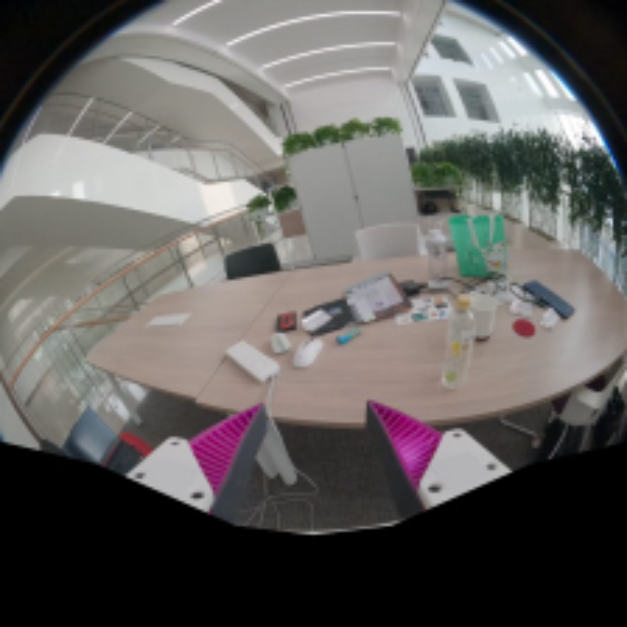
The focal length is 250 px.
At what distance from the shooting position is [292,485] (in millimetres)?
1063

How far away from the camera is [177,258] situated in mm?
4072

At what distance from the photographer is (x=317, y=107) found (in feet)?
21.24

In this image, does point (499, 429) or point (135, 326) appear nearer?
point (499, 429)

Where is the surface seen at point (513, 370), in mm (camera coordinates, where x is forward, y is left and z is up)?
(452, -512, -150)

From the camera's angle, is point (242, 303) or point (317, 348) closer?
point (317, 348)

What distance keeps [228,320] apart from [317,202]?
8.296 ft

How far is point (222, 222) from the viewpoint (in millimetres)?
4466

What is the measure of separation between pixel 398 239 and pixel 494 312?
2.919ft

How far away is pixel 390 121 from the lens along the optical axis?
2408mm

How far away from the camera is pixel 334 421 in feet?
1.69

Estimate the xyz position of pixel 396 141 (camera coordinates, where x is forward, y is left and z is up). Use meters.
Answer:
(2.448, -1.060, 2.203)

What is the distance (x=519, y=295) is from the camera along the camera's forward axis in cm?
67.5

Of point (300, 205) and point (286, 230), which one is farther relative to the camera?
point (286, 230)

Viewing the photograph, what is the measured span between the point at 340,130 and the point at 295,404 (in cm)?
339.9

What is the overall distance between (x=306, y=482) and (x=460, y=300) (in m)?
1.18

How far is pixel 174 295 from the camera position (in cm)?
185.5

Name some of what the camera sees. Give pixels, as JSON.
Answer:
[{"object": "clear glass", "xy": [457, 356]}]
